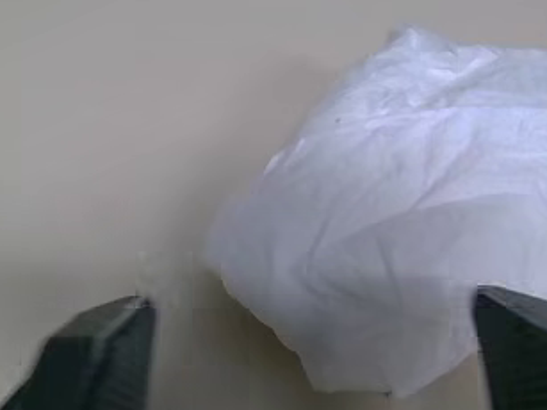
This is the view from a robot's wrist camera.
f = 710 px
Prompt: Which one is deeper in the image, the point at (31, 275) or the crumpled tissue at (439, 229)?
Response: The point at (31, 275).

Prompt: From where this photo was taken, how far away is the point at (307, 218), in centimetres? Round it.
Response: 11 cm.

Prompt: Say the depth of the point at (252, 193). I need it in centimetres. Round it.
Response: 12 cm.

